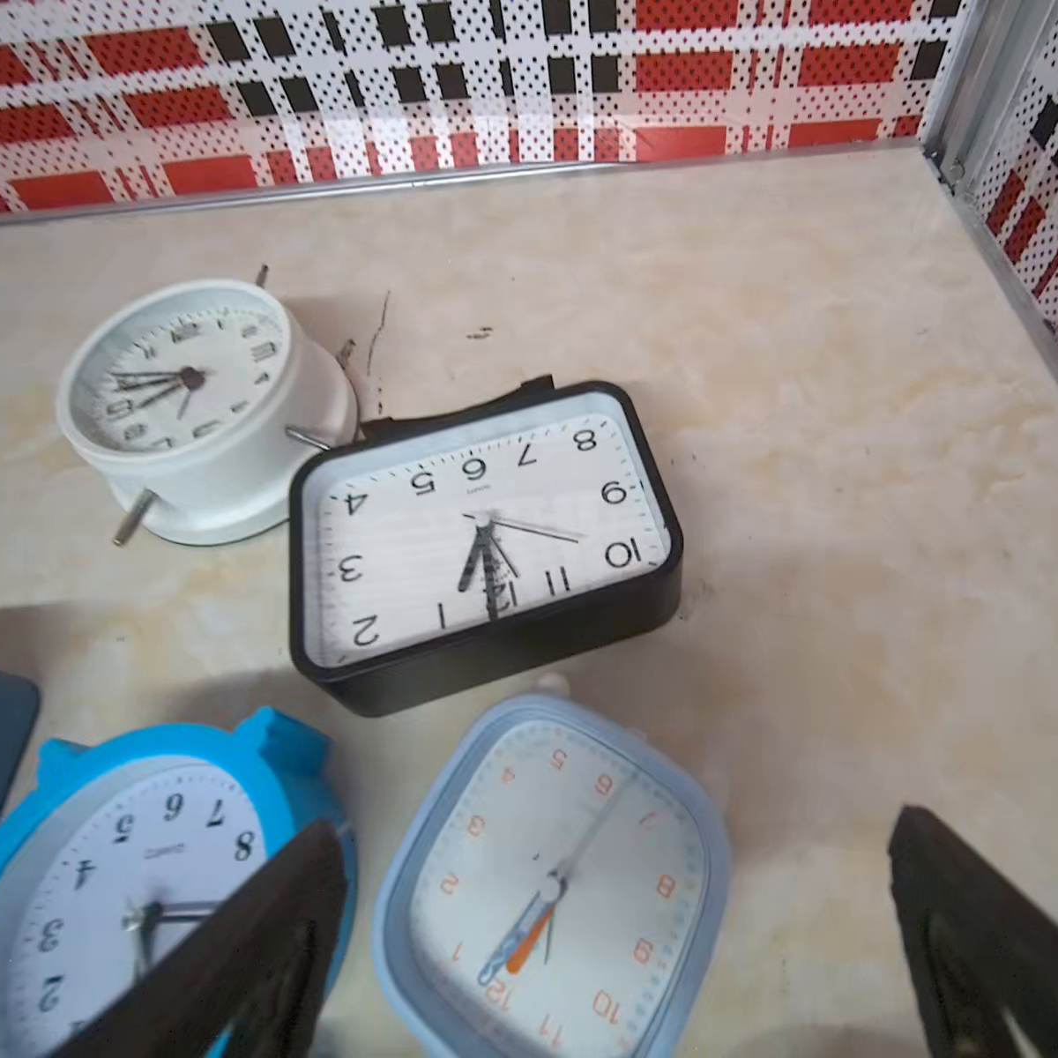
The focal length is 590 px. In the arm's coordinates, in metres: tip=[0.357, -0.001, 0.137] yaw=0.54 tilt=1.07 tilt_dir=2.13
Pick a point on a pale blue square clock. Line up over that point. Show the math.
Pale blue square clock: at (549, 880)
Where the gripper would land: (617, 903)
Gap right in the image ≈ -0.020 m
Gap up in the image ≈ 0.005 m
Image right, in the arm's axes = (cos(yaw), sin(yaw)) = (cos(0.54), sin(0.54)) = (0.858, 0.514)
Image up, in the arm's axes = (-sin(yaw), cos(yaw)) = (-0.514, 0.858)
Move = gap right * image right + gap up * image up = -0.020 * (0.858, 0.514) + 0.005 * (-0.514, 0.858) = (-0.020, -0.006) m
Goal = tip + move = (0.357, -0.001) + (-0.020, -0.006) = (0.337, -0.007) m
Length of the move = sqrt((-0.020)^2 + (-0.006)^2) = 0.021 m
Lined up before the move (within 0.02 m)? 0.021 >= 0.02, so no
